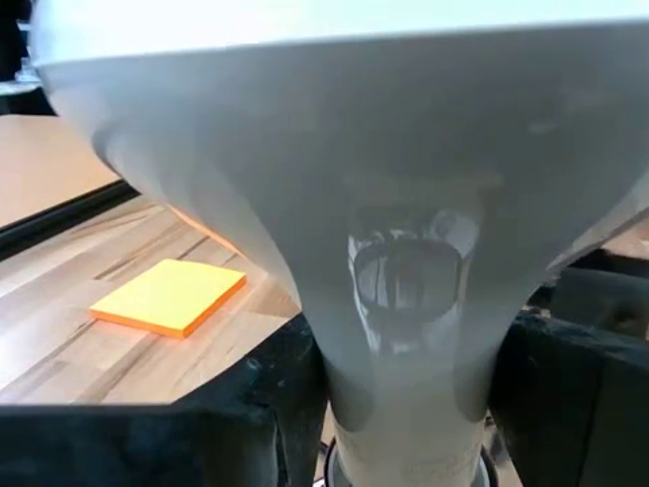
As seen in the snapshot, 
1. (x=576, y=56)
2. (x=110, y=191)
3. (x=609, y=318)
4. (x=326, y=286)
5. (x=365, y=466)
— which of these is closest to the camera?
(x=576, y=56)

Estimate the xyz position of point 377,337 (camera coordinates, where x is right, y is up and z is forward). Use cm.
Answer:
(0.9, -1.5, 6.9)

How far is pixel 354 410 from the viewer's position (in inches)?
3.35

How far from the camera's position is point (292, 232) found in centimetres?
5.9

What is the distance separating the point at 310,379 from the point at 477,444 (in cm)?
4.4

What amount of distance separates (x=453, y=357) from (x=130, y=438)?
52mm

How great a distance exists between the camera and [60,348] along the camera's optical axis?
0.267 metres

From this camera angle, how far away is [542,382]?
0.071 meters

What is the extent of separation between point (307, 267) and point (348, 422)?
43 mm

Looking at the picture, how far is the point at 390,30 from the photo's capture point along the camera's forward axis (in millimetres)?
42

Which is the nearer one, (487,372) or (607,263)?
(487,372)

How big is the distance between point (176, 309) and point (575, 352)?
260 millimetres

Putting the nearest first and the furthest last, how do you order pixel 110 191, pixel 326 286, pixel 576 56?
pixel 576 56, pixel 326 286, pixel 110 191

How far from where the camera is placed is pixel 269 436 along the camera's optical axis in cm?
5.8

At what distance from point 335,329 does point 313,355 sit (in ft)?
0.043

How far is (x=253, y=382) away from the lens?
6.6cm

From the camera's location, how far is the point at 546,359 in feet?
0.232

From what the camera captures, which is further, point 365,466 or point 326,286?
point 365,466

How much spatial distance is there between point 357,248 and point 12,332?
30.4 cm

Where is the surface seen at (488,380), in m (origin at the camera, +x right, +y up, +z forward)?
(0.032, -0.027, 0.084)

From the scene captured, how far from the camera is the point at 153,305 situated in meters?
0.293

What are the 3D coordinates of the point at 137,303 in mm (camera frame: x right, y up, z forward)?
(-124, -40, 296)

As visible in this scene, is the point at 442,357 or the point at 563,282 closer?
the point at 442,357
